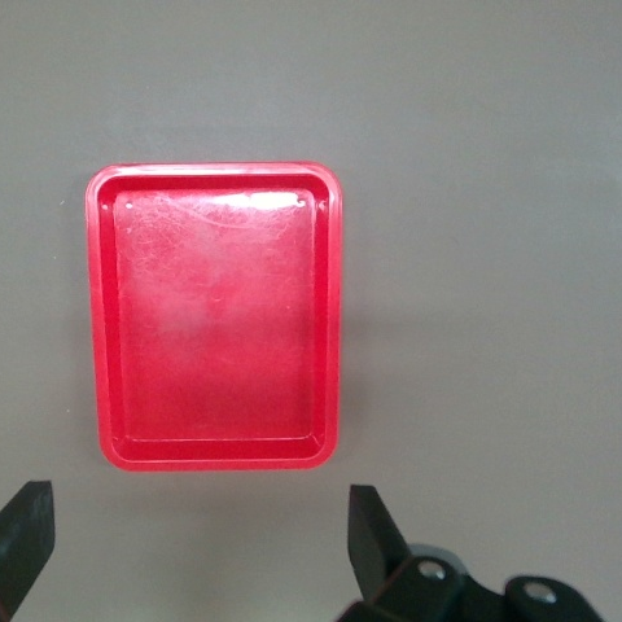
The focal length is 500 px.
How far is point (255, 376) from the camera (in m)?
0.57
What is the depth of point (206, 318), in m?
0.56
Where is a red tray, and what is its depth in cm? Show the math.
Position in the image: (217, 258)
Edge pixels: (213, 165), (217, 468)
Size in the image = √((217 − 213)² + (468 − 165)²) = 303 px
Actual size ≈ 32.6 cm
Depth = focal length × actual size ÷ size in the image = 500 × 32.6 ÷ 303 = 53.8 cm
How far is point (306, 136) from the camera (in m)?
0.53
